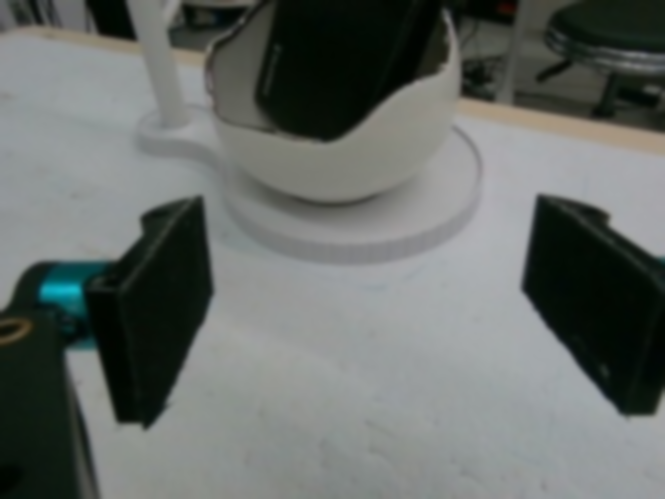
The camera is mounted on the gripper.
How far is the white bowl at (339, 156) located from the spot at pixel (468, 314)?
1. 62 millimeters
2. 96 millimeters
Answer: 2. 96 millimeters
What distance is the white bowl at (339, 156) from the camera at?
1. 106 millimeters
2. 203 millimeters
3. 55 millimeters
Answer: 2. 203 millimeters
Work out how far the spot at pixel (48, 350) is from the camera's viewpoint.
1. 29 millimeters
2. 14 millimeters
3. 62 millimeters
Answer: 3. 62 millimeters
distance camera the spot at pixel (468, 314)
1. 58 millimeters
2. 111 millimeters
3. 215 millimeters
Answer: 3. 215 millimeters
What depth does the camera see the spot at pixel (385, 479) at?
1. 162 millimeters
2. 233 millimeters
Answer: 1. 162 millimeters
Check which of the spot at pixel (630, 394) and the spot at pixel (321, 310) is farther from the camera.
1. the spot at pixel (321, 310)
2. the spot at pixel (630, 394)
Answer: 1. the spot at pixel (321, 310)
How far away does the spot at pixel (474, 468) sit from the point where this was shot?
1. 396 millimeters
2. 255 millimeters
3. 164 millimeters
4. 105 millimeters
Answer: 3. 164 millimeters
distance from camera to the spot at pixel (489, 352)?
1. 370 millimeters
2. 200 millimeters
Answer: 2. 200 millimeters
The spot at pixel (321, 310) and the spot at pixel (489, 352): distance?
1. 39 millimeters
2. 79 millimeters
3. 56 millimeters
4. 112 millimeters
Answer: 2. 79 millimeters
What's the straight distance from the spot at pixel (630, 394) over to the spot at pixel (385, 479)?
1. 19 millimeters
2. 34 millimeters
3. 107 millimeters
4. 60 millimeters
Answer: 3. 107 millimeters
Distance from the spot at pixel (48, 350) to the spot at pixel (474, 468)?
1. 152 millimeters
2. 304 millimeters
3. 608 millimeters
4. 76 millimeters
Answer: 1. 152 millimeters
